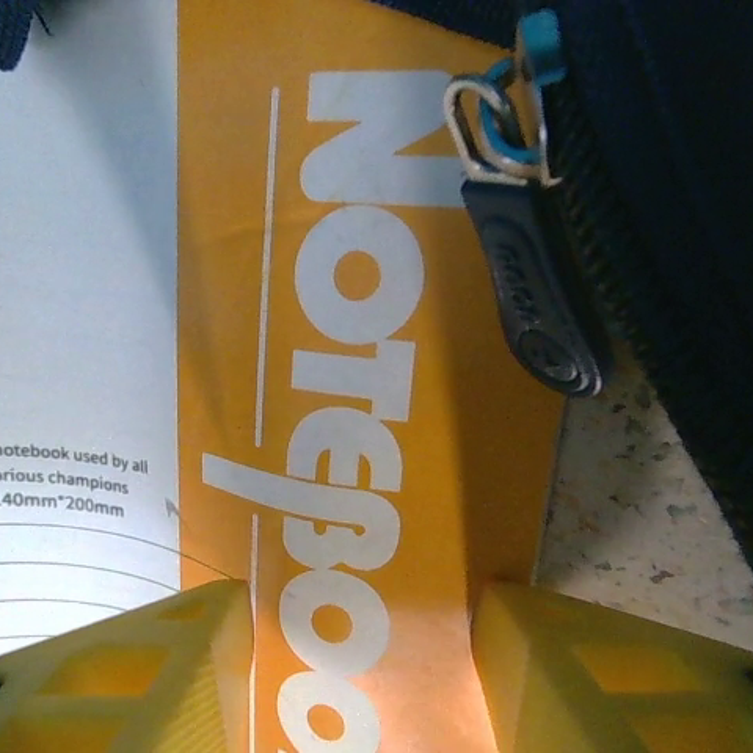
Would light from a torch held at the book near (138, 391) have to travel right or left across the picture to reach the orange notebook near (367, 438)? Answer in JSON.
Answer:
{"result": "right"}
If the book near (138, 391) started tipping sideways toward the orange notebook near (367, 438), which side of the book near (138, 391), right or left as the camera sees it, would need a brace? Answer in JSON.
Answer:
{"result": "right"}
